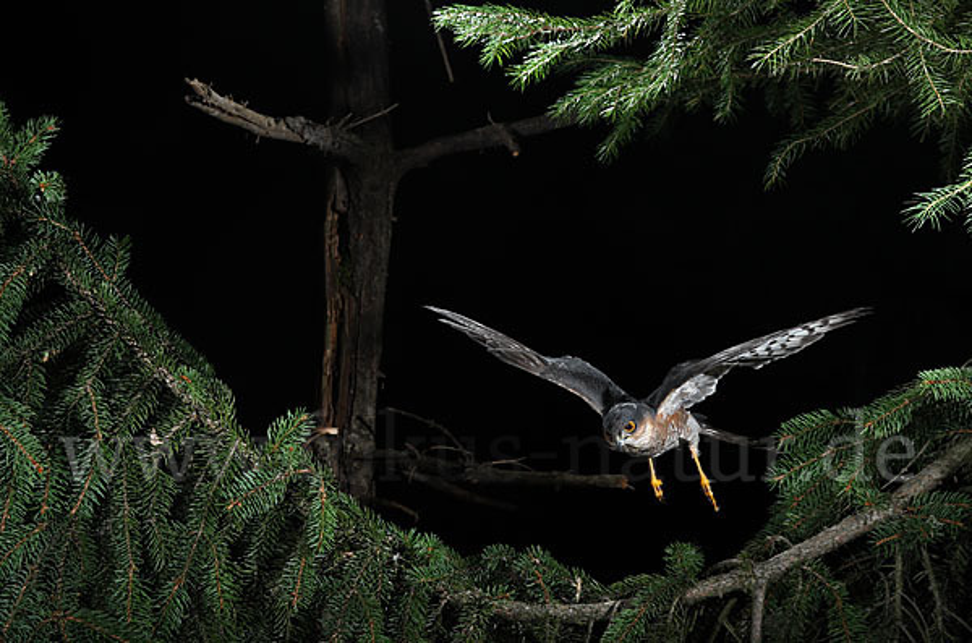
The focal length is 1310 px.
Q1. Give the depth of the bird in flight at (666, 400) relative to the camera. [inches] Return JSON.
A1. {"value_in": 61.1}

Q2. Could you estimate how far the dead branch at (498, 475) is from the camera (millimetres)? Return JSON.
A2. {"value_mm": 1929}

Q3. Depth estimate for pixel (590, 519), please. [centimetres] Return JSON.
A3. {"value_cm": 221.7}

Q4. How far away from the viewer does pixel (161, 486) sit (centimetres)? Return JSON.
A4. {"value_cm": 136.1}

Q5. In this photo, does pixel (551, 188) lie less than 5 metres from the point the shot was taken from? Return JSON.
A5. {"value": true}

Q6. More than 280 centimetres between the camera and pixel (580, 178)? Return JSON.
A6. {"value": false}

